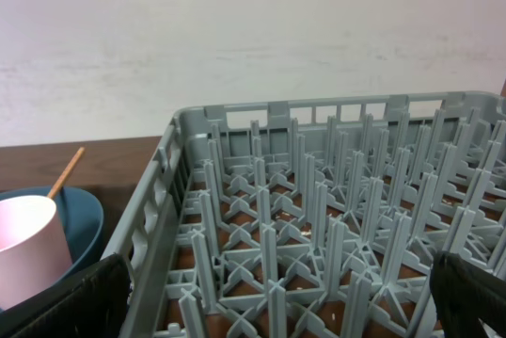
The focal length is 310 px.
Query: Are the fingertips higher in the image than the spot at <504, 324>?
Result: Yes.
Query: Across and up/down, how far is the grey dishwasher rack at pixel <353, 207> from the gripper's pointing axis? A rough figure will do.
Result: Move the gripper 9cm to the right and 12cm down.
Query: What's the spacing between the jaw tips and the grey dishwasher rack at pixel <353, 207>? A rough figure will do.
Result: Looks like 28cm.
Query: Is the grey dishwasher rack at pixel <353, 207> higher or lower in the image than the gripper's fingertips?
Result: In the image, the grey dishwasher rack at pixel <353, 207> appears higher than the gripper's fingertips.
